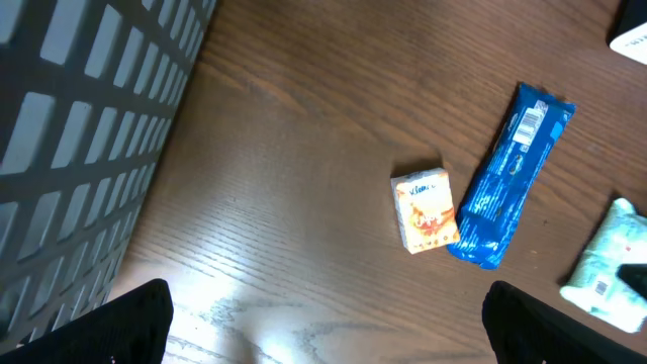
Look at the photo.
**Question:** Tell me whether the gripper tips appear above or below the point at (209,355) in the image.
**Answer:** above

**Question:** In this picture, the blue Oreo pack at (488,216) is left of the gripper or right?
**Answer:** right

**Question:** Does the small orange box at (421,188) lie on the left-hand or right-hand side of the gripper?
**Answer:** right

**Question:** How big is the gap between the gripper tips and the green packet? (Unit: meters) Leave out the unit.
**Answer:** 0.414

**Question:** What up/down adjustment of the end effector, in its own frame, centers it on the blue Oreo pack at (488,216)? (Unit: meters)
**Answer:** down 0.104

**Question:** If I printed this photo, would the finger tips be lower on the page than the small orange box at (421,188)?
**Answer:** yes

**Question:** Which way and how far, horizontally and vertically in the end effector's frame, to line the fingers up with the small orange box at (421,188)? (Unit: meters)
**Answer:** right 0.091 and down 0.070

